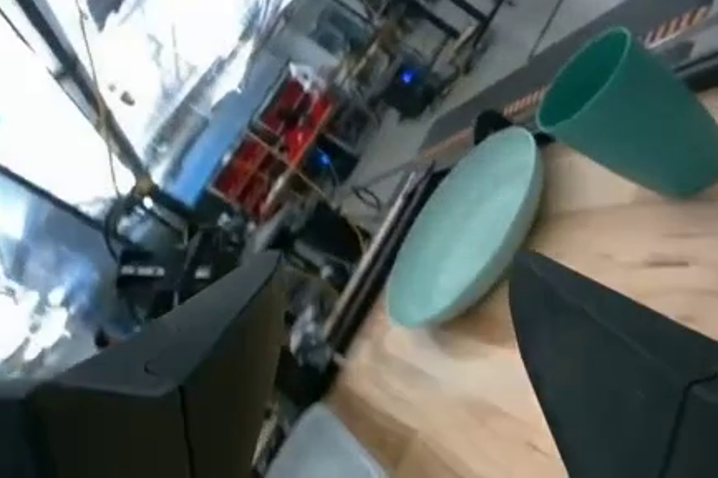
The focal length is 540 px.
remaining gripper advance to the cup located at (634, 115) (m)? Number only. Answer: 0.224
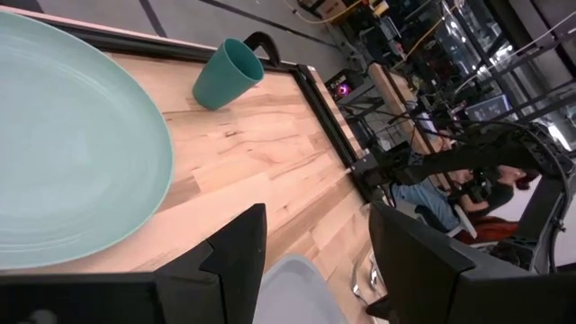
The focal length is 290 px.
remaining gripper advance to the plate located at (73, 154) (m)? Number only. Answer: 0.193
